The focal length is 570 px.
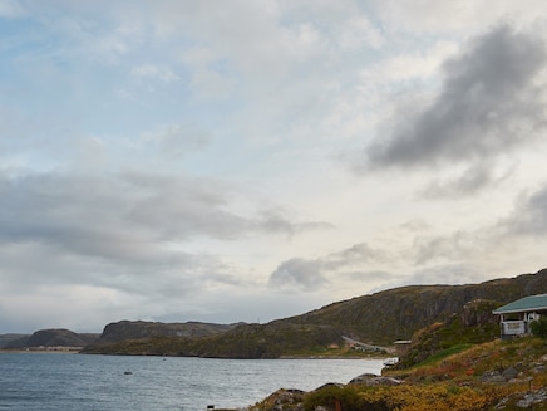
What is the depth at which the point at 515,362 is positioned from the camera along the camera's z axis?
1875 inches

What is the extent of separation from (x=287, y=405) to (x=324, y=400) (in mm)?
2948

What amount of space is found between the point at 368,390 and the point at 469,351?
2767 cm

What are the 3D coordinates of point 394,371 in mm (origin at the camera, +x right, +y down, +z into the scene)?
(16315, 22298, 74758)

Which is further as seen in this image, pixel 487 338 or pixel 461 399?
pixel 487 338

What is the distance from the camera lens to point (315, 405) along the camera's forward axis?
3660cm

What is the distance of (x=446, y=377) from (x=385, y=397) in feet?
50.3

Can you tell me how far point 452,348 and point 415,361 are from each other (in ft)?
21.7

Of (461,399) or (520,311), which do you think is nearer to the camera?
(461,399)

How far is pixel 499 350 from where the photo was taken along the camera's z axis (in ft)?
181

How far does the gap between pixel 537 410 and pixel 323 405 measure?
2117cm

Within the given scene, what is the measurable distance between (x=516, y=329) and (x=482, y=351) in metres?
13.4

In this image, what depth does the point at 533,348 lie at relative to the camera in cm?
5221

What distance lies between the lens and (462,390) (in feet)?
107

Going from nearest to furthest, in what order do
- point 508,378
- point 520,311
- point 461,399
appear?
point 461,399 < point 508,378 < point 520,311

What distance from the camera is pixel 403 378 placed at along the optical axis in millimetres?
54609

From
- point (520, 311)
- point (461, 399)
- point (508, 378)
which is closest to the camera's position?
point (461, 399)

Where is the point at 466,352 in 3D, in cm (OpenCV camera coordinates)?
(2132, 1626, 6103)

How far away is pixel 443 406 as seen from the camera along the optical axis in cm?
2810

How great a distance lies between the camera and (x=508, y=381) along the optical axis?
39084mm

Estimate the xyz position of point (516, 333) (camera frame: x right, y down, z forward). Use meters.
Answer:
(30.09, 15.87, 67.98)

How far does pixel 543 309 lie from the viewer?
67417 millimetres
